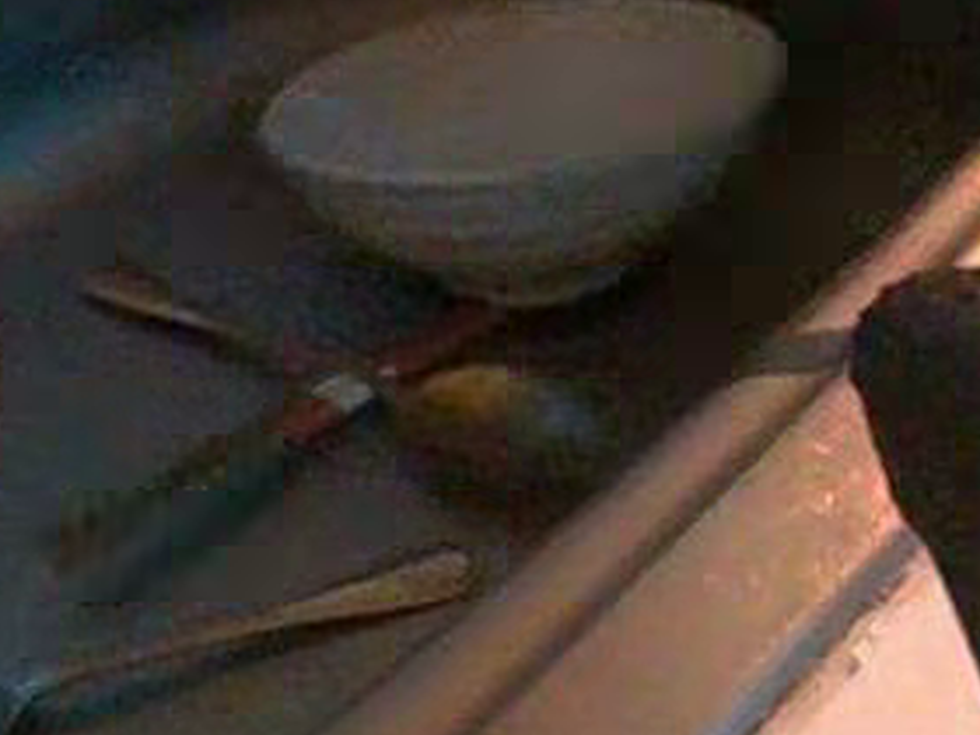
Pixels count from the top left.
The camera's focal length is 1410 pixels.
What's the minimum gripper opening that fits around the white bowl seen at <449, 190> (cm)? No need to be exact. Something like 14 cm.
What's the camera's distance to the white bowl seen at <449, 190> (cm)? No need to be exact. Approximately 42 cm.
